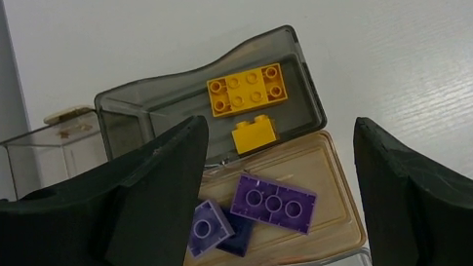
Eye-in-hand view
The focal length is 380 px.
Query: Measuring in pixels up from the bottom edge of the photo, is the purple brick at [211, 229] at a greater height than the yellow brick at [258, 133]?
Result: no
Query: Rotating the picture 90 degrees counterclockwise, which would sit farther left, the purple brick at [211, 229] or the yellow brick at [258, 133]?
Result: the yellow brick
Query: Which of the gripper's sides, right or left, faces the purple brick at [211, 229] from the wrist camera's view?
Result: left
